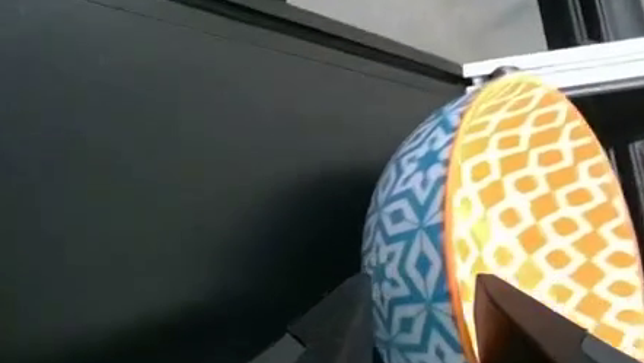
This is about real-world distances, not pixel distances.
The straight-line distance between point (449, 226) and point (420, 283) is 0.6 in.
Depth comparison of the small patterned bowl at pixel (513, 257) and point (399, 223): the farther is the small patterned bowl at pixel (513, 257).
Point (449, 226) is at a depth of 4.0 in.
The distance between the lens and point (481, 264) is 7.0 in.
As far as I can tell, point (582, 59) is 9.0 in from the camera.
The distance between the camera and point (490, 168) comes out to 7.0 in.
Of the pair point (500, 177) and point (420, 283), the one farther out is point (500, 177).
